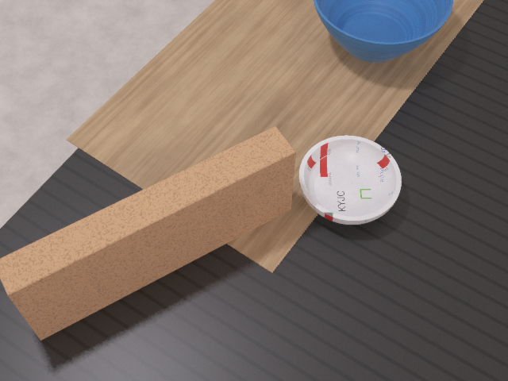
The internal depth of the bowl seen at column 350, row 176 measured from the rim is 2.1 centimetres.
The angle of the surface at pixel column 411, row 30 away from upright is 36 deg.
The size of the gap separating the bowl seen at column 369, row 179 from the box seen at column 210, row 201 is 1.1 centimetres.
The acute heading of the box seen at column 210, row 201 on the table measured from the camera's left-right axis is 31 deg.
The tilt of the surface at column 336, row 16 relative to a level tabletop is 55 deg.
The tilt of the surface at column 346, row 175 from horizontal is 0 deg.
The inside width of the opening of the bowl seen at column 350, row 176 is 8.8 centimetres.
